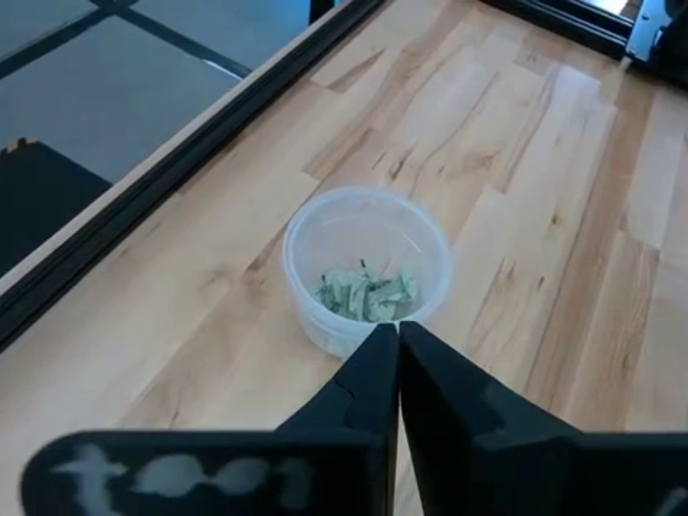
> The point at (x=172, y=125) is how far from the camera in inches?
65
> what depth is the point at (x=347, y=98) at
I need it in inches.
20
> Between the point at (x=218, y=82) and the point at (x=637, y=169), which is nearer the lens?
point at (x=637, y=169)
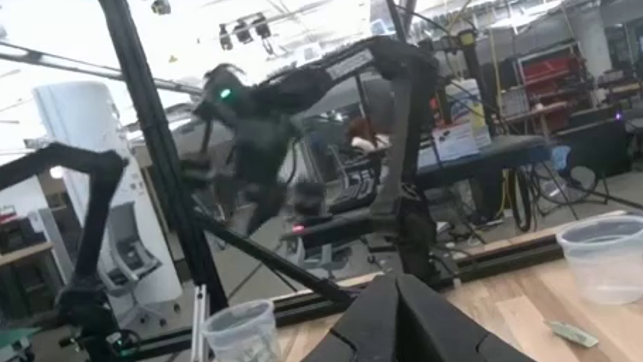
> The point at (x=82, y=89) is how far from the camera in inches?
143
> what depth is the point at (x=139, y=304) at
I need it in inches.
142
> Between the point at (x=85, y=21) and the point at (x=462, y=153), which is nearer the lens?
point at (x=462, y=153)
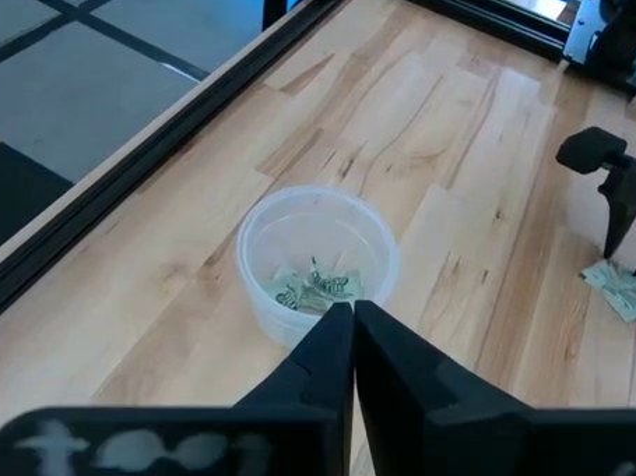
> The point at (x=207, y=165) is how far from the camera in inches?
17
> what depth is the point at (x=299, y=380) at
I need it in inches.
3
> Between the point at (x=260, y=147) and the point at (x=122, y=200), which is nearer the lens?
point at (x=122, y=200)
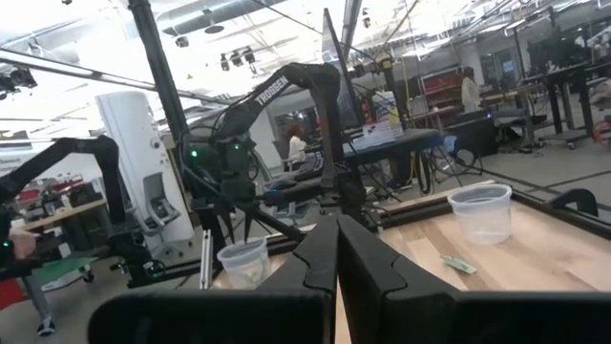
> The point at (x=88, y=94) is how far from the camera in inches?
155
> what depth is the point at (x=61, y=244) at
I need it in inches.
135
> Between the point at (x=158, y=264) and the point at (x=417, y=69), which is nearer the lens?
point at (x=158, y=264)
